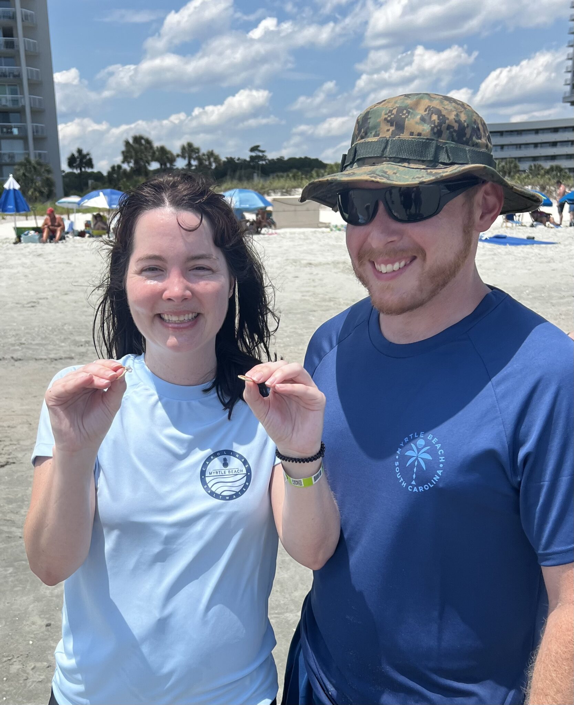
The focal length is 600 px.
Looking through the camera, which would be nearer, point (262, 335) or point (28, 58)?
point (262, 335)

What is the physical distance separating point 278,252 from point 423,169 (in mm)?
17194

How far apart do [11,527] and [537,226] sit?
26.5 meters

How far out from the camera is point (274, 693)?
6.53ft

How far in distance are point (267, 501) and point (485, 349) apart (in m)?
0.86

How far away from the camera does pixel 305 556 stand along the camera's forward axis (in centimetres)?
196

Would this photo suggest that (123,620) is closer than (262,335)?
Yes

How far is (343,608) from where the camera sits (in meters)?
1.95

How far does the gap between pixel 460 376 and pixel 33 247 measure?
20.1 m

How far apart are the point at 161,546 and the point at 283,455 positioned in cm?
48

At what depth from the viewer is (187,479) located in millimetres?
1935

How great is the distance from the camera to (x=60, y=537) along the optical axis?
1818 mm

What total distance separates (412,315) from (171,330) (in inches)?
32.0

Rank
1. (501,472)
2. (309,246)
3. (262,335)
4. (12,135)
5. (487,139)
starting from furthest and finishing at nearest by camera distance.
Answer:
1. (12,135)
2. (309,246)
3. (262,335)
4. (487,139)
5. (501,472)

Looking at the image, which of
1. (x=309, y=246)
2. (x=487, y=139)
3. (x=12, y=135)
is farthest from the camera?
(x=12, y=135)

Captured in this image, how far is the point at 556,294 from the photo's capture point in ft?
39.8

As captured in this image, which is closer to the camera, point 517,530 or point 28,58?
point 517,530

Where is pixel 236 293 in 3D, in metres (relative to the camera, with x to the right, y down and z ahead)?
(-0.21, -0.25, 2.52)

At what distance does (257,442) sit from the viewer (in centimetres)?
202

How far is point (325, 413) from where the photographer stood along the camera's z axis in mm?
2068

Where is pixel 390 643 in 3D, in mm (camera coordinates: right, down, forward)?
(322, 903, 1843)

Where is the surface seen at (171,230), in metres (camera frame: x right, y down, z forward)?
(-0.39, -0.42, 2.03)

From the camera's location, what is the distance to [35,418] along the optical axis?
603cm
